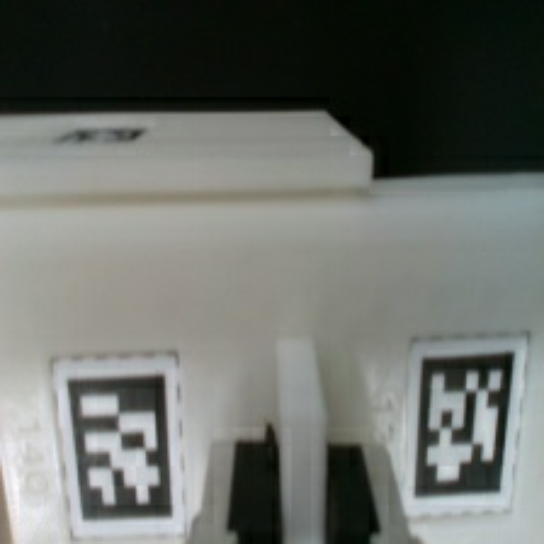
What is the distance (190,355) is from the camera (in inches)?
3.12

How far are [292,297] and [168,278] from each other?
0.98 inches

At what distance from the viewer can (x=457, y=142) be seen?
13.4 cm

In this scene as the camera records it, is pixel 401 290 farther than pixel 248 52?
No

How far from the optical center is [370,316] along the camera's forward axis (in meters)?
0.079

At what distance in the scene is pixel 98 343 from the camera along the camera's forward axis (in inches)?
3.08

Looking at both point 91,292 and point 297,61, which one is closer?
point 91,292

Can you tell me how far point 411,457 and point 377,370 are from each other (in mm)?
15

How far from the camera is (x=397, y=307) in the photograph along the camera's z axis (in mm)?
79

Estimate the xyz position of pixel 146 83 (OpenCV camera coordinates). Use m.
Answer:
(-0.042, -0.034, 0.127)

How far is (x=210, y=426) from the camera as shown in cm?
8.2

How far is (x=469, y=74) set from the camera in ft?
0.427

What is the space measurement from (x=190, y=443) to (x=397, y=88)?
94 mm

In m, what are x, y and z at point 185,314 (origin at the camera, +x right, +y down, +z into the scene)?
(-0.018, 0.005, 0.078)

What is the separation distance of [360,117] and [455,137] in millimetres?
33

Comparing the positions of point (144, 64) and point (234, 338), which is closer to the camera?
point (234, 338)

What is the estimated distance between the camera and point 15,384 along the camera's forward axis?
3.12 inches

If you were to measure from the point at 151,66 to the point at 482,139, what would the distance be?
4.45 inches

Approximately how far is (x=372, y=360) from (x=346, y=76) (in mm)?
67

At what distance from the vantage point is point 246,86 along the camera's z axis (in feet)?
0.419

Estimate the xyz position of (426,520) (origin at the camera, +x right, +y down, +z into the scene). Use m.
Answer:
(0.035, 0.033, 0.088)
